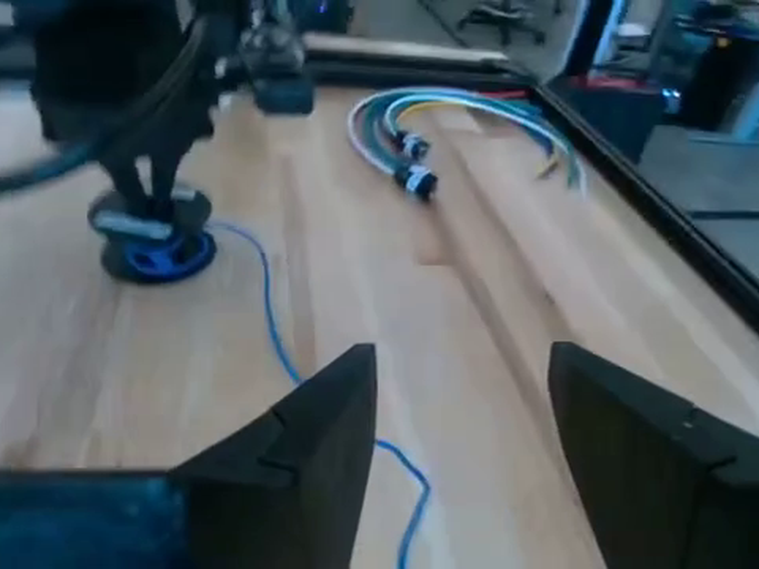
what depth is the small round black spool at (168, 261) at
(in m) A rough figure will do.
0.30 metres

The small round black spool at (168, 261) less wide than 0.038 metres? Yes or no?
yes

